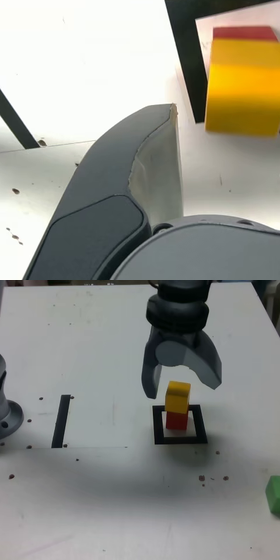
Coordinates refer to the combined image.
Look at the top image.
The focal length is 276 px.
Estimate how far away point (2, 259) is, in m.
0.470
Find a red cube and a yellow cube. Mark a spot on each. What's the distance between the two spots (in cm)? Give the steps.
Red cube: pixel (245, 33), depth ≈ 18.1 cm
Yellow cube: pixel (249, 86), depth ≈ 13.2 cm
Gap across the image ≈ 4.5 cm
Depth gap = 18.1 − 13.2 = 4.9 cm
Straight-line distance = √(gap across the image² + depth gap²) = √(4.5² + 4.9²) = 6.7 cm
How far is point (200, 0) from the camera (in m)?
0.188
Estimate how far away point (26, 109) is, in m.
0.264
